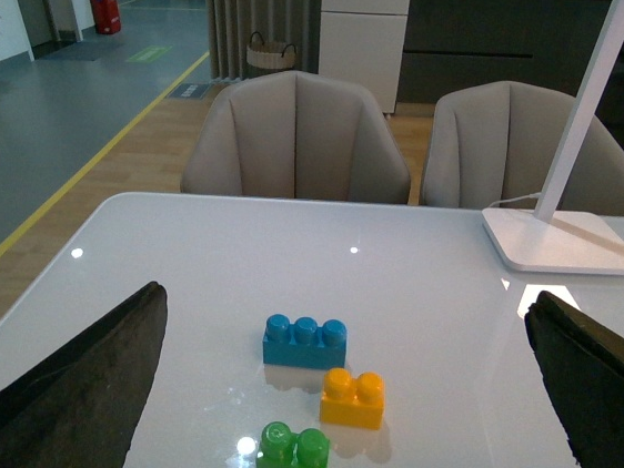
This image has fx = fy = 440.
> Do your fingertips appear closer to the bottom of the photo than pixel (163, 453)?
no
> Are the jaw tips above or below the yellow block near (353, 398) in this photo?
above
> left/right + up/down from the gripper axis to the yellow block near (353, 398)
39 millimetres right, then 312 millimetres down
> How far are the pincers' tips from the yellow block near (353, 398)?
375 millimetres
